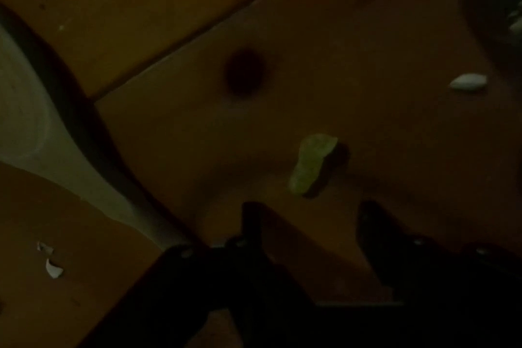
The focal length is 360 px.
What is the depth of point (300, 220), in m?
0.170
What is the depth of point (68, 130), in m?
0.139
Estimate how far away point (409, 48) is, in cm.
13.2
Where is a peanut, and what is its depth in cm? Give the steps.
Pixel: (311, 165)
Edges: (291, 191), (324, 134)
Size in the image = √((324 − 291)² + (191 − 134)²) = 66 px
True size ≈ 3.0 cm
Distance = focal length × true size / size in the image = 360 × 3.0 / 66 = 16.4 cm
